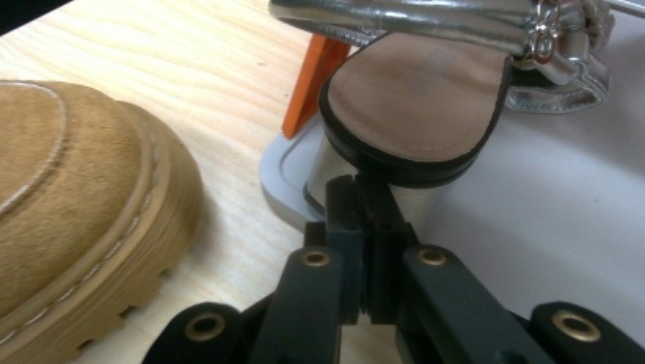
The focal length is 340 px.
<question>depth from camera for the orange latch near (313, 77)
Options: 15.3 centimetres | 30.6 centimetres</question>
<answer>15.3 centimetres</answer>
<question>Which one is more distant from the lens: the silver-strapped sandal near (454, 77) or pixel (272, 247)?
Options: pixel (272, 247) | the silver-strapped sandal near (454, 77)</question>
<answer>pixel (272, 247)</answer>
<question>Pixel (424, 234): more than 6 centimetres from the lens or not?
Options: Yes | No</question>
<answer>Yes</answer>
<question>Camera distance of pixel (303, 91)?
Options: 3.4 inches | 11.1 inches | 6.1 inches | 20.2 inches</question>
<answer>6.1 inches</answer>
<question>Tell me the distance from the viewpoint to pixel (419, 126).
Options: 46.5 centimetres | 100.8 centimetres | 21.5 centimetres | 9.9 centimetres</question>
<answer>9.9 centimetres</answer>
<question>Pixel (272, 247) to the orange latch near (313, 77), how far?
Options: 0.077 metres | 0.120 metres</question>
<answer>0.077 metres</answer>
